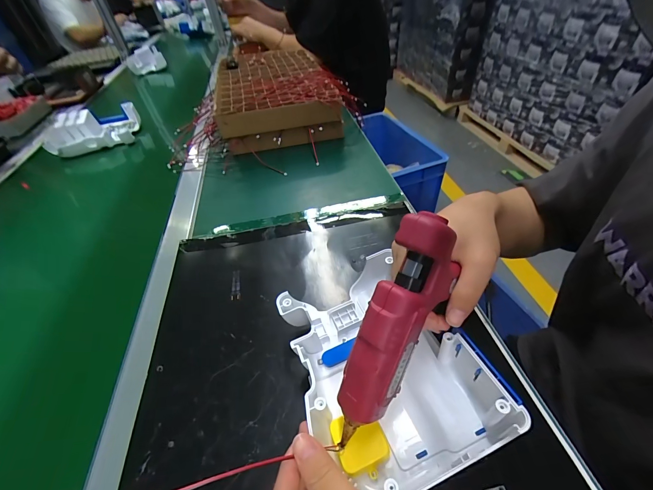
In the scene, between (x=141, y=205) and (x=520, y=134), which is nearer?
(x=141, y=205)

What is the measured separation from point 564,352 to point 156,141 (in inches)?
39.96

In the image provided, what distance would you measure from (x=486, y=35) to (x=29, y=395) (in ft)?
8.904

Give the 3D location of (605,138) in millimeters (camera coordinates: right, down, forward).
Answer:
(268, -102, 281)

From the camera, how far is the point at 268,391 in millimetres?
282

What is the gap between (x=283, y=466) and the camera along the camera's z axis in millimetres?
192

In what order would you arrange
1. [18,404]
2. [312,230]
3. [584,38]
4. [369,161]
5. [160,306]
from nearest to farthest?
1. [160,306]
2. [312,230]
3. [369,161]
4. [18,404]
5. [584,38]

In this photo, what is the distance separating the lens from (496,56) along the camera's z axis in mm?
1779

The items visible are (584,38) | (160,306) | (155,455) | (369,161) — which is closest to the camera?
(155,455)

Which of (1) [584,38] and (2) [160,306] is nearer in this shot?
(2) [160,306]

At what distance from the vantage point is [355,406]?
0.195m

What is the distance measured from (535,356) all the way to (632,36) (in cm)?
153.2

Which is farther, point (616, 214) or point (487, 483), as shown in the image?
point (616, 214)

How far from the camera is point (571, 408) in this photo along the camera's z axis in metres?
0.296

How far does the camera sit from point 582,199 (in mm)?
302

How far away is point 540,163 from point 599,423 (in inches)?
72.17

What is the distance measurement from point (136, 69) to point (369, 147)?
116.2cm

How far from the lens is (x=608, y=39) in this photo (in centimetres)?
121.0

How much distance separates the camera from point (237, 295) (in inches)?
14.50

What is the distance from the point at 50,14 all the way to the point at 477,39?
278.3 cm

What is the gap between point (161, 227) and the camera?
1.044 meters

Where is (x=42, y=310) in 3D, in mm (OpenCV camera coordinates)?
(-835, 194, 864)

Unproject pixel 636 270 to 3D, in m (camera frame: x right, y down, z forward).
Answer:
(0.243, 0.020, 0.229)
